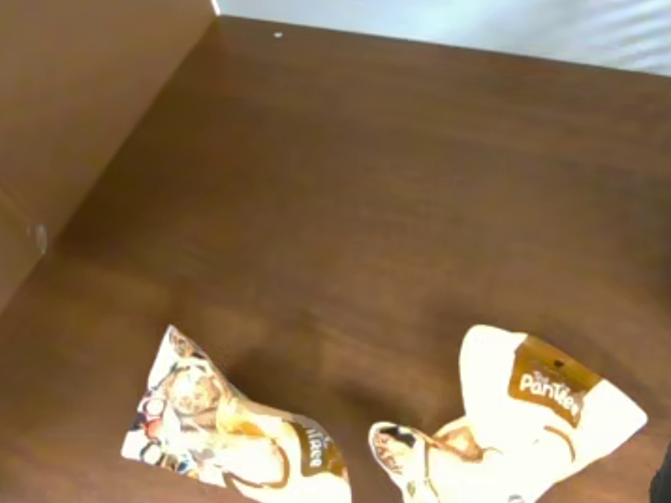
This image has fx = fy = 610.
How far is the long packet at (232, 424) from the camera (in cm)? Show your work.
Actual size ≈ 18.0 cm
Edges: (147, 391), (347, 470)
Size in the image = √((347 − 147)² + (470 − 391)²) = 215 px
Distance = focal length × actual size ÷ size in the image = 610 × 18.0 ÷ 215 = 51.1 cm
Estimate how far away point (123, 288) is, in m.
0.643
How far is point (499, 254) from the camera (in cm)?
59.8
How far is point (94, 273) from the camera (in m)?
0.659
